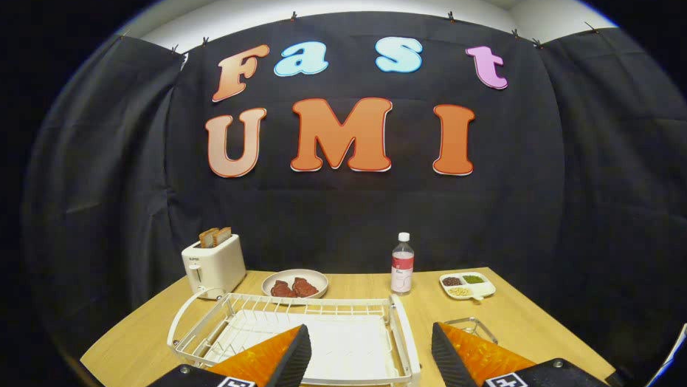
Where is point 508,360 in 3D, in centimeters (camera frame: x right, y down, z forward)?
(7.4, 8.4, 6.3)

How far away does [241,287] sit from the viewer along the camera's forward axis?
0.65 m

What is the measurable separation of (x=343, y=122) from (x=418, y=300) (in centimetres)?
69.4

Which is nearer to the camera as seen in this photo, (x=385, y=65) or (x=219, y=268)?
(x=219, y=268)

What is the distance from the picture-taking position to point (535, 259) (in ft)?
2.31

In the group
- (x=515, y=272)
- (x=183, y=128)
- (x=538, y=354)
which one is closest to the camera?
(x=538, y=354)

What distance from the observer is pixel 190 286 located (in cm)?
62.8

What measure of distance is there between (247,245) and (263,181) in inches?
11.72

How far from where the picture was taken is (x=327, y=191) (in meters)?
0.84

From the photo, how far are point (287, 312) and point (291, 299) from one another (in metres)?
0.07

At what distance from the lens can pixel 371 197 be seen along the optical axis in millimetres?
825

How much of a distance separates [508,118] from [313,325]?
1037 mm

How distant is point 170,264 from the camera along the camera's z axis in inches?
33.09

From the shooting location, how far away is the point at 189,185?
0.90m

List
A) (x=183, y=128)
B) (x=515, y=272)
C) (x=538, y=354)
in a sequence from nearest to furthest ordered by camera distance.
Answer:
(x=538, y=354) < (x=515, y=272) < (x=183, y=128)

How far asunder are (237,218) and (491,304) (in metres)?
0.93

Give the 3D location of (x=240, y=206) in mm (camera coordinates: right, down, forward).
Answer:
(-402, 45, 887)

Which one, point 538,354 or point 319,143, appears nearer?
point 538,354

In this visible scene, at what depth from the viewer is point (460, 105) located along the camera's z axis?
780 millimetres

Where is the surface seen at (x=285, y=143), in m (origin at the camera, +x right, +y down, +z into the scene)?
(-0.210, -0.212, 0.852)

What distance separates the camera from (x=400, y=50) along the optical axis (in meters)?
0.80

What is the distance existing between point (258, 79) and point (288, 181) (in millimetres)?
528

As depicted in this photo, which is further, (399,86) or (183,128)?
(183,128)
